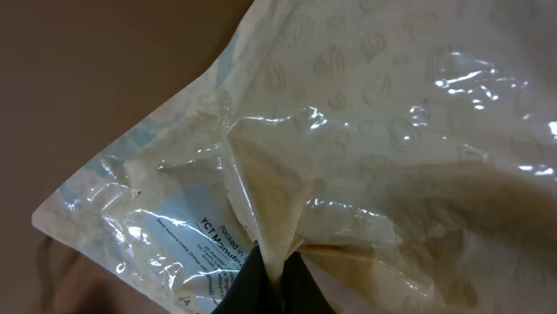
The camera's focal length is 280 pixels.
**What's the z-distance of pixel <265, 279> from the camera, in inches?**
2.9 in

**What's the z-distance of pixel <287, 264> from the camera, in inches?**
3.1 in

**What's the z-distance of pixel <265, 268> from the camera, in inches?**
3.0 in

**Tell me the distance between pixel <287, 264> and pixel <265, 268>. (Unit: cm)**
0.6 cm

